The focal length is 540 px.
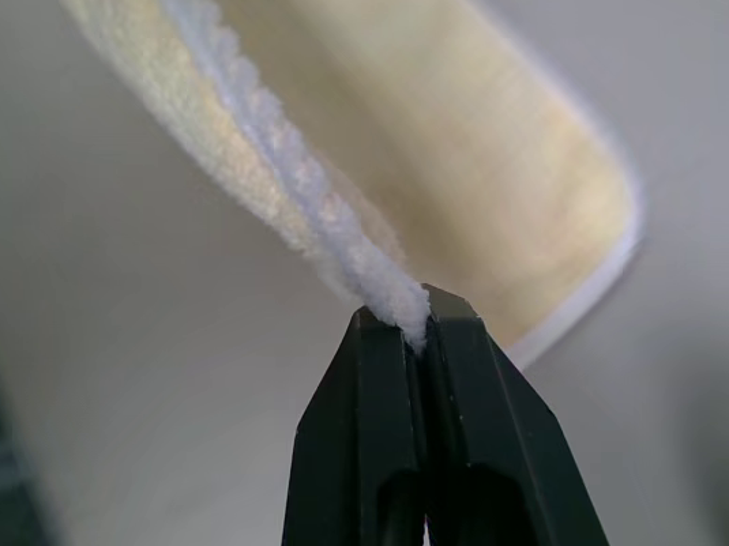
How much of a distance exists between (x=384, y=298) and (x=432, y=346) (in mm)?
10

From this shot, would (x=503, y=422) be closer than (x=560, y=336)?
Yes

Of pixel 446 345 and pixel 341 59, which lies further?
pixel 341 59

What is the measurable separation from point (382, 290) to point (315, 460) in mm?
27

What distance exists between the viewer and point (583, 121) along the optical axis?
23.1cm

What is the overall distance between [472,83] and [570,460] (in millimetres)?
200

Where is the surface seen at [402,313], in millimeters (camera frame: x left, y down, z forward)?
(-5, 6, 76)

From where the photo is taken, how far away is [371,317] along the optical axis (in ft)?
0.255

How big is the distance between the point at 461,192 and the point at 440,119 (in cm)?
3.5

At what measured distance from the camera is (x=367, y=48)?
9.18 inches

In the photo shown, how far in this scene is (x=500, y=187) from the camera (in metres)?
0.217

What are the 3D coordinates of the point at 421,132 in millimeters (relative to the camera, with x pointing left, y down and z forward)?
(-24, -58, 222)

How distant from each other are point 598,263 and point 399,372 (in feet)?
0.551

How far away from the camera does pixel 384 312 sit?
77mm

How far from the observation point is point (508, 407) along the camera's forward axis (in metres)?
0.064

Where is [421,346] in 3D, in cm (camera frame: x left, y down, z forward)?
(-0.8, 1.0, 7.6)

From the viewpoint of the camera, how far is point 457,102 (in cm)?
22.9

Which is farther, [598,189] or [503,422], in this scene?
[598,189]

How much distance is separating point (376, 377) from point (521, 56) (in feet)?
0.703

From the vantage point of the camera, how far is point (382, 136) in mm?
219

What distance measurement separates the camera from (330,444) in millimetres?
63
